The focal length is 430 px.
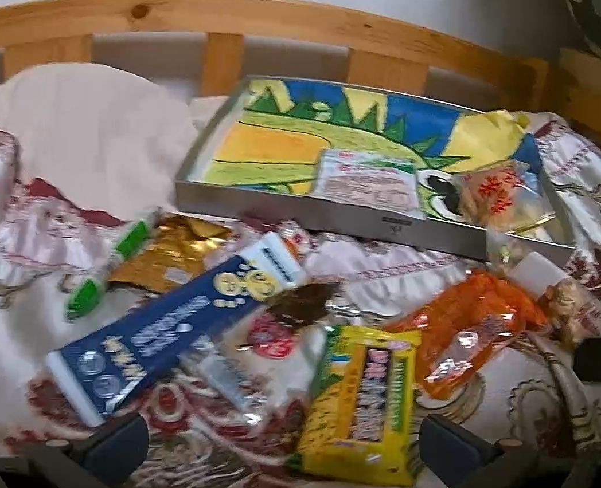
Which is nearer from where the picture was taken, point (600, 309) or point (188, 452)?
point (188, 452)

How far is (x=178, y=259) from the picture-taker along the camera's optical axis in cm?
28.5

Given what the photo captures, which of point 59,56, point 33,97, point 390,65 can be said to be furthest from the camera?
point 390,65

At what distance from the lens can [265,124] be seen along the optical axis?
48.8 centimetres

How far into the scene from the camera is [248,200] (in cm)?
34.4

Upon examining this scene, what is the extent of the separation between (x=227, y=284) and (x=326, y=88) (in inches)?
13.93

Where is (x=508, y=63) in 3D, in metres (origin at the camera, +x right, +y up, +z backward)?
(0.331, 0.302, -0.583)

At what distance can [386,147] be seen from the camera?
1.529 ft

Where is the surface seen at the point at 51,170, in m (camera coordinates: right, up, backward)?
(-0.230, 0.078, -0.347)

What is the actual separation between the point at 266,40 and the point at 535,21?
496 mm

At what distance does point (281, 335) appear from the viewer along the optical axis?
245 mm

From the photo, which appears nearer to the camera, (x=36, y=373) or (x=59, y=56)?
(x=36, y=373)

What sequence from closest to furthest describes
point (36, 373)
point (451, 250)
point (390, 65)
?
1. point (36, 373)
2. point (451, 250)
3. point (390, 65)

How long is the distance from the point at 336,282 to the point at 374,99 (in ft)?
1.009

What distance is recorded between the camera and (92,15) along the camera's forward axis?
41.9cm

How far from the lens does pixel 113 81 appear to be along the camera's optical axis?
43.9 cm

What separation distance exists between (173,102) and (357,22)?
0.257 meters

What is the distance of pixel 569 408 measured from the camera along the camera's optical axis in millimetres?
191

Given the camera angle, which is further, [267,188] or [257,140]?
[257,140]

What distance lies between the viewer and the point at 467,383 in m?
0.220

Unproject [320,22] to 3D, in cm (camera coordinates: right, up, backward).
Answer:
(2.7, 28.9, -49.6)

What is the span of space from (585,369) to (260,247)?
0.698 feet

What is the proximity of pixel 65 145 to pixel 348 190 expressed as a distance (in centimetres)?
27.7
